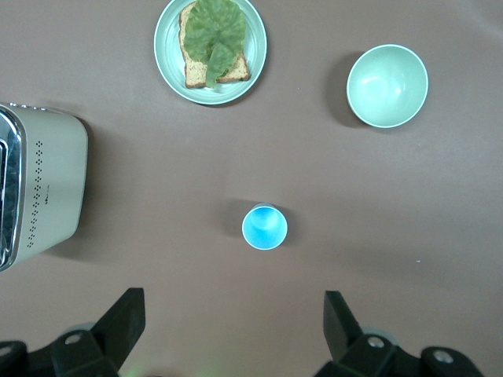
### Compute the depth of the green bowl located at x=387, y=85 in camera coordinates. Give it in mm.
around 545 millimeters

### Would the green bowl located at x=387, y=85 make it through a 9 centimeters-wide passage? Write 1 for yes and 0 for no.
0

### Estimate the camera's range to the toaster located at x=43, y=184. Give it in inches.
around 18.4 inches

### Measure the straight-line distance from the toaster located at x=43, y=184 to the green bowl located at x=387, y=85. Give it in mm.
around 599 millimeters

